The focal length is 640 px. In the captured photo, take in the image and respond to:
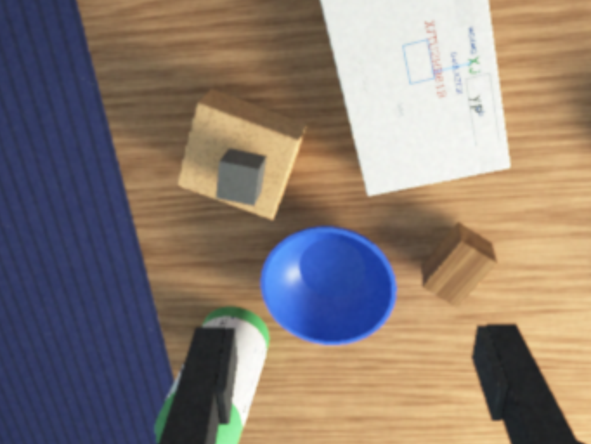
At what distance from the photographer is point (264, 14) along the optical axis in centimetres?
39.9

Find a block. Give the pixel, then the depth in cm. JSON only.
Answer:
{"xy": [240, 176], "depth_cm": 38.2}

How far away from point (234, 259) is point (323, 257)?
0.219ft

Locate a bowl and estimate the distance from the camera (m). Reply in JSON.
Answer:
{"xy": [328, 285], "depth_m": 0.468}

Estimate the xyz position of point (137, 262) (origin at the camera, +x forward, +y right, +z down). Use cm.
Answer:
(160.3, -39.2, 10.2)

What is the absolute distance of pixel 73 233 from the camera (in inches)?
62.74

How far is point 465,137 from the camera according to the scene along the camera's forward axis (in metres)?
0.379

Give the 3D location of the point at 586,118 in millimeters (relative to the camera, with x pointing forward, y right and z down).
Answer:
(396, 178, -63)

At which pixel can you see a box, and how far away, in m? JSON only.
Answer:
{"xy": [418, 66], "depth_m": 0.367}

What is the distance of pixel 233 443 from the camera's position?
398 mm

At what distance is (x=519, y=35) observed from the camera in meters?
0.382

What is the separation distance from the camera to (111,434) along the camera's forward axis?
187.8cm

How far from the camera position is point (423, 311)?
0.471 meters

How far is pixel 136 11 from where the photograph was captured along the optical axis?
0.410 metres
